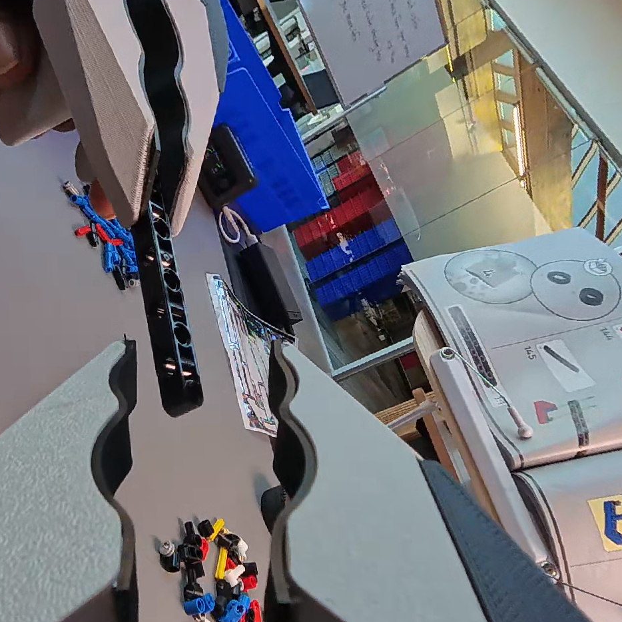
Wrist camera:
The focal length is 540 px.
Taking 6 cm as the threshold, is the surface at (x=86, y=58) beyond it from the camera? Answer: Yes.
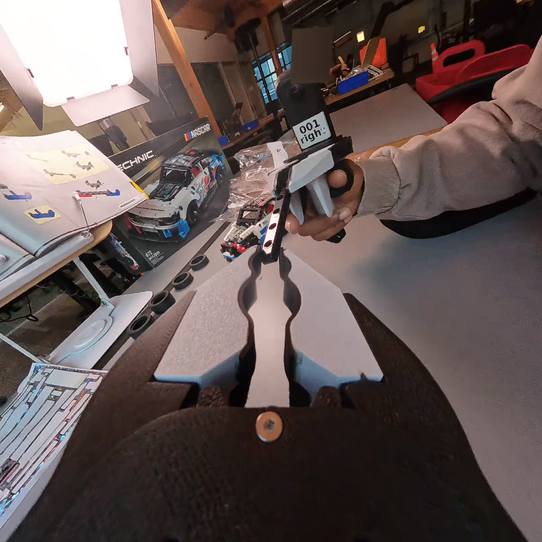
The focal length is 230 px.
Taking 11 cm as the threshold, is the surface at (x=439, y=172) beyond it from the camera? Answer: Yes.
